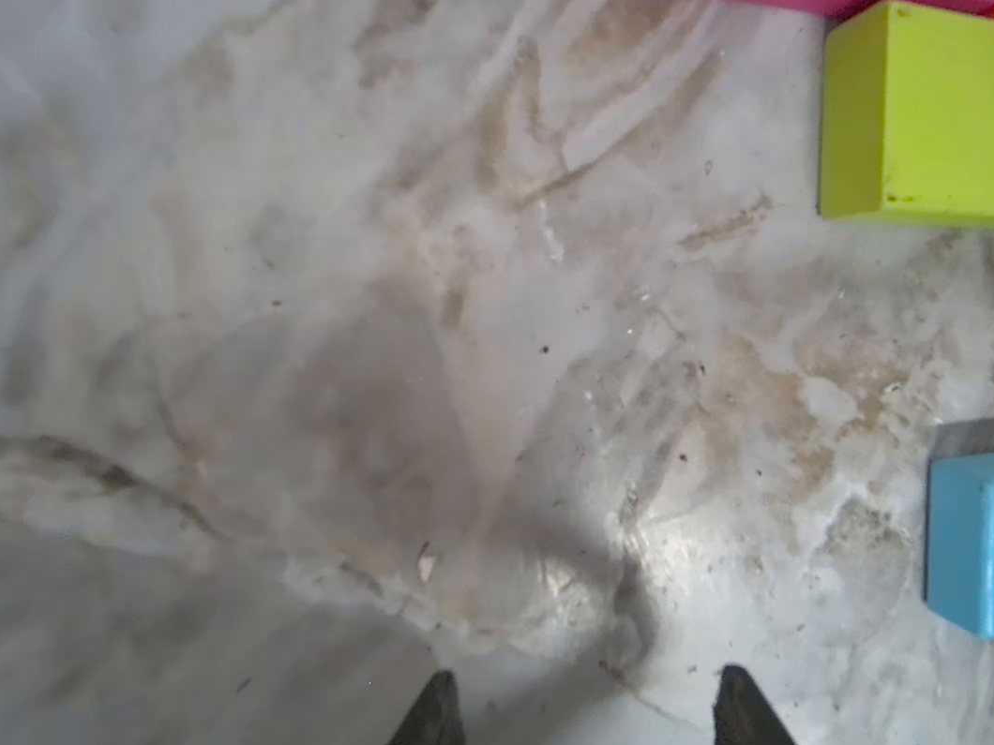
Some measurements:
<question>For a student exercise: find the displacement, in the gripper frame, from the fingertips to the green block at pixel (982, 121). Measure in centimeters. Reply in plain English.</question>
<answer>I can touch the green block at pixel (982, 121) with my fingertips by moving 6.4 cm right, 7.1 cm up and 4.5 cm forward.</answer>
